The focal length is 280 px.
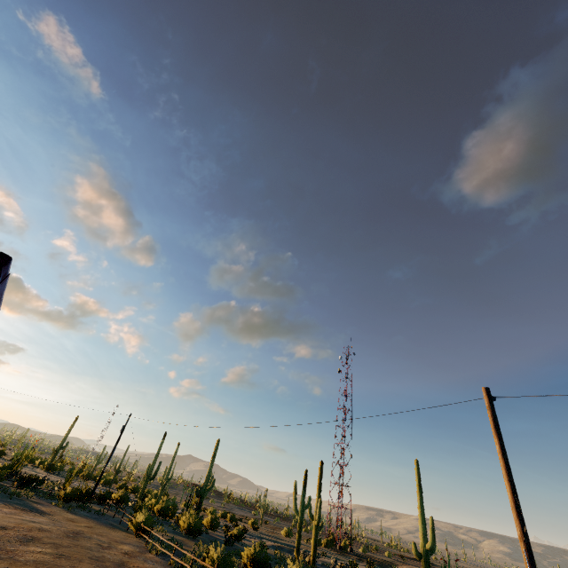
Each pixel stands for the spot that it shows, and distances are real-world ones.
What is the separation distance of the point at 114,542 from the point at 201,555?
22.6 feet

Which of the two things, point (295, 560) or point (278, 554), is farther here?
point (278, 554)

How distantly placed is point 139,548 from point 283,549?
1072 inches

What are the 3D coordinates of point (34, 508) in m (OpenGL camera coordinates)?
(-19.28, -17.30, -21.92)

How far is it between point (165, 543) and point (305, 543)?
60.3 metres

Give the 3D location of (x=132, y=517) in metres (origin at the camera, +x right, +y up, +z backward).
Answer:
(-12.40, -19.17, -23.28)

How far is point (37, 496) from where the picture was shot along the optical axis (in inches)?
1058

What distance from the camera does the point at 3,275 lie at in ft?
12.8

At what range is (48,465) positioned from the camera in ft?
188

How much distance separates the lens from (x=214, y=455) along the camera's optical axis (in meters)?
37.2

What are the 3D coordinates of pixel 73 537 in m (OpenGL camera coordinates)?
(-12.01, -14.44, -16.19)

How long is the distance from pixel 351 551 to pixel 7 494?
79.9 metres

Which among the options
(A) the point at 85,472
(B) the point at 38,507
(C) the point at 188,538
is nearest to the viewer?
(B) the point at 38,507

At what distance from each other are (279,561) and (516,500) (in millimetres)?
29066

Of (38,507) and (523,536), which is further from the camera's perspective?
(38,507)

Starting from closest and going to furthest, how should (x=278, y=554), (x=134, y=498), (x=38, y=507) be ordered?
(x=38, y=507) < (x=278, y=554) < (x=134, y=498)

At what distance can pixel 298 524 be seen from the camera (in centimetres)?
3112

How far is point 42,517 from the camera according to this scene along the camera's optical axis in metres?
19.3

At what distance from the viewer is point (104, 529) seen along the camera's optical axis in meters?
21.4

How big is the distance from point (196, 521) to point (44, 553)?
66.7ft

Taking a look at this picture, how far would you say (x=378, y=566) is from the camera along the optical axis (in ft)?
194

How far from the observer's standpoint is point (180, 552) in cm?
2070

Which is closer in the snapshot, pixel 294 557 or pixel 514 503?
pixel 514 503
